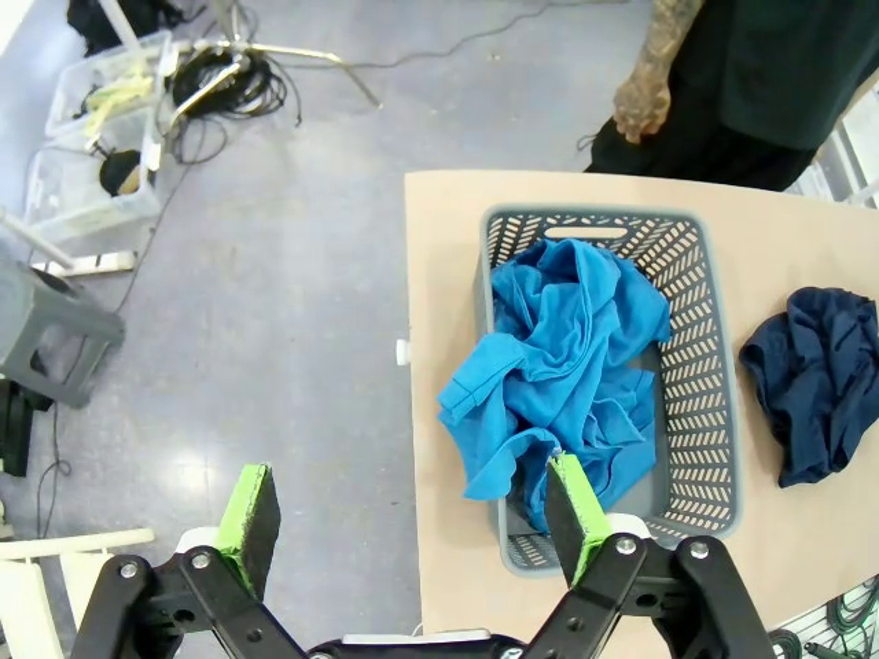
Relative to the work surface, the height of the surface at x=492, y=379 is 13.2 cm.
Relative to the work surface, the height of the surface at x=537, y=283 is 8.8 cm.
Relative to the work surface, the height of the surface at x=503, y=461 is 12.8 cm.
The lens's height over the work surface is 49.8 cm.
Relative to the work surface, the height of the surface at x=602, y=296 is 12.0 cm.
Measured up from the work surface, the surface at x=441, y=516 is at 0.0 cm.
